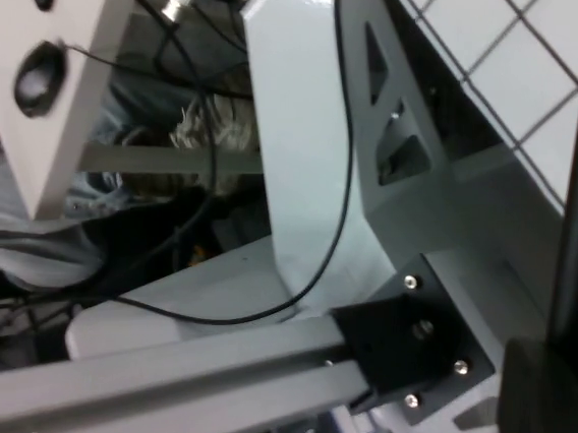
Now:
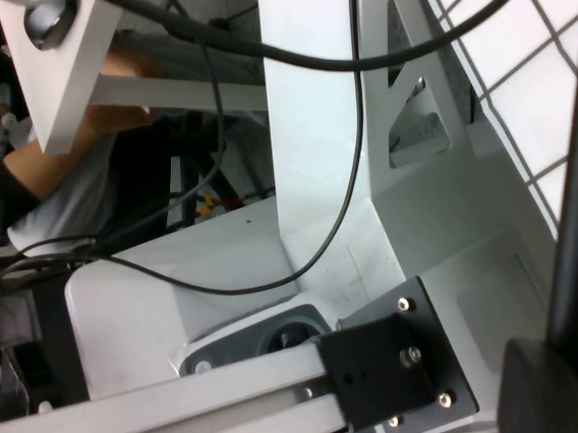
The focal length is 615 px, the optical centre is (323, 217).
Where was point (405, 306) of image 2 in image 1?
[412, 283]
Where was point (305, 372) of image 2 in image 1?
[324, 339]
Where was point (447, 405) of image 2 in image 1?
[463, 371]
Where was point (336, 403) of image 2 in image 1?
[358, 368]
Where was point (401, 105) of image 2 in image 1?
[384, 124]
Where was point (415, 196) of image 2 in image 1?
[406, 212]
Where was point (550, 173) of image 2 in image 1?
[534, 140]
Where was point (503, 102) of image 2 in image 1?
[481, 79]
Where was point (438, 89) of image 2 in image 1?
[416, 108]
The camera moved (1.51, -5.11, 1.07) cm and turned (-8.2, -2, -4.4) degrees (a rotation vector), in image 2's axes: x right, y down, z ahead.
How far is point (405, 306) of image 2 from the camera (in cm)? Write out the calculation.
Same point in image 1: (412, 283)
Lens distortion: small
Without the rotation = (412, 283) rotated by (8.2, 2, 4.4) degrees = (432, 202)
Disparity in y = 202 - 306 = -104 px
Pixels from centre = 202 - 217 = -15 px
Depth = (focal length × move down - pixels from centre × move ahead) / disparity = (615 × (-5.11) - (-15) × 1.07) / (-104) = (-3142.65 - (-16.05)) / (-104) = -3126.6 / (-104) = 30.1 cm
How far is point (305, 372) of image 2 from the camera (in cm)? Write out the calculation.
Same point in image 1: (324, 339)
Lens distortion: small
Without the rotation = (324, 339) rotated by (8.2, 2, 4.4) degrees = (339, 250)
Disparity in y = 250 - 372 = -122 px
Pixels from centre = 250 - 217 = 33 px
Depth = (focal length × move down - pixels from centre × move ahead) / disparity = (615 × (-5.11) - 33 × 1.07) / (-122) = (-3142.65 - 35.31) / (-122) = -3177.96 / (-122) = 26.0 cm
